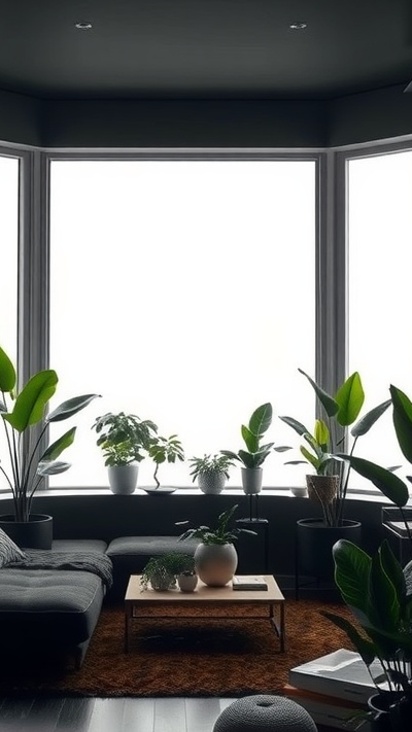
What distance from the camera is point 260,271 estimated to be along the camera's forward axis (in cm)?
727

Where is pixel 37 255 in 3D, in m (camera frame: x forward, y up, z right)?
(7.16, 0.77, -1.17)

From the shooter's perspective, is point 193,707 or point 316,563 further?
point 316,563

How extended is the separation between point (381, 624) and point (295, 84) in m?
4.30

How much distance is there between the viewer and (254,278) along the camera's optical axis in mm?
7277

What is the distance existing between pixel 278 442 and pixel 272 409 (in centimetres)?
33

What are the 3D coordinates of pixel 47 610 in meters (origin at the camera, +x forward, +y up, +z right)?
(4.79, -1.12, -0.73)

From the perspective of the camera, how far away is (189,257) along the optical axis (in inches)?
287

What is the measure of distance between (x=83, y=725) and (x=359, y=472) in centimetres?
161

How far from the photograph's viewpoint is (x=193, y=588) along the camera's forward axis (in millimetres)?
5319

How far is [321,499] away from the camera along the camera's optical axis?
647 cm

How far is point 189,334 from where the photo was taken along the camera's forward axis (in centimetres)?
727

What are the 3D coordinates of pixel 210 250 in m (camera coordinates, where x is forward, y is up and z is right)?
(7.28, 0.81, 0.03)

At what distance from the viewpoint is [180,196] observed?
24.0 feet

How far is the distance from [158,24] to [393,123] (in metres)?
1.98

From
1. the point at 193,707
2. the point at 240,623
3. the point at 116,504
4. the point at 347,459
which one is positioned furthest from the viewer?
the point at 116,504

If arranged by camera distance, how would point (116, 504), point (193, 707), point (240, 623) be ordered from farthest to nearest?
1. point (116, 504)
2. point (240, 623)
3. point (193, 707)

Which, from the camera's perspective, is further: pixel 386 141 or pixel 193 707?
pixel 386 141

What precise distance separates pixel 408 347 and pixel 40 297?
99.7 inches

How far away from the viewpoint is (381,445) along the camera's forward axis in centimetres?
682

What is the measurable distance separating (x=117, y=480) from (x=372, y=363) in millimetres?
1872

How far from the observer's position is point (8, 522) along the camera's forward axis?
631 cm
